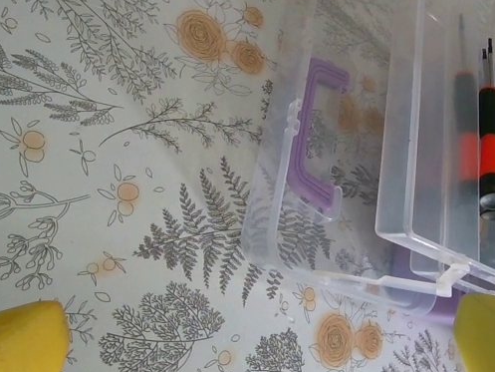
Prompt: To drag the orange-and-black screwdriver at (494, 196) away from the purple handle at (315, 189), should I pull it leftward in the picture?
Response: no

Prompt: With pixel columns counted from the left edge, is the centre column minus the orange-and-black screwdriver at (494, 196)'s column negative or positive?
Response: negative

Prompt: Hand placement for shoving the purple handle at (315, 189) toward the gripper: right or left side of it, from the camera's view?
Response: right

